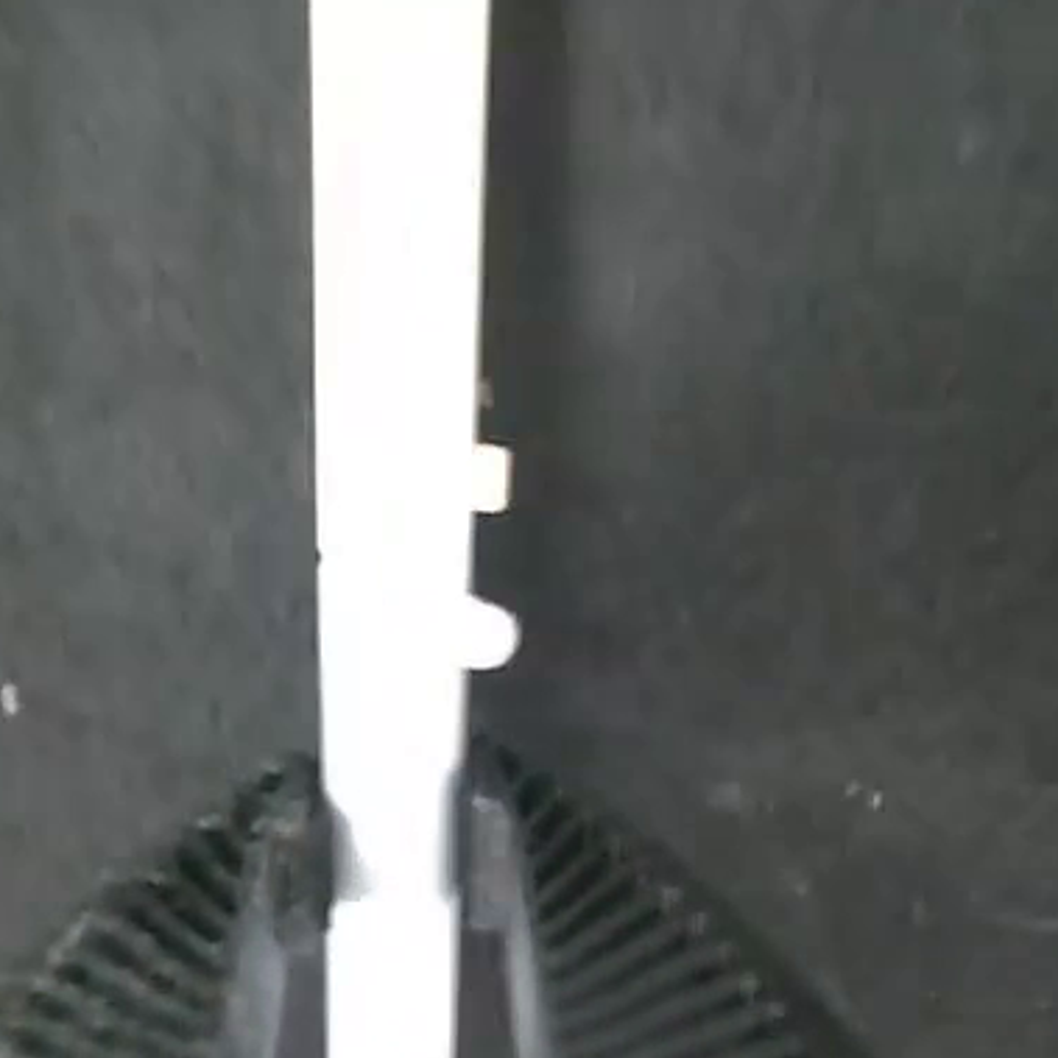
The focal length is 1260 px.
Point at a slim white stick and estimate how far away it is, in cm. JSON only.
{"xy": [400, 32], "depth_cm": 9.1}
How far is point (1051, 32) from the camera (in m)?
0.10
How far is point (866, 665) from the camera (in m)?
0.12
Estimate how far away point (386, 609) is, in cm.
10.9
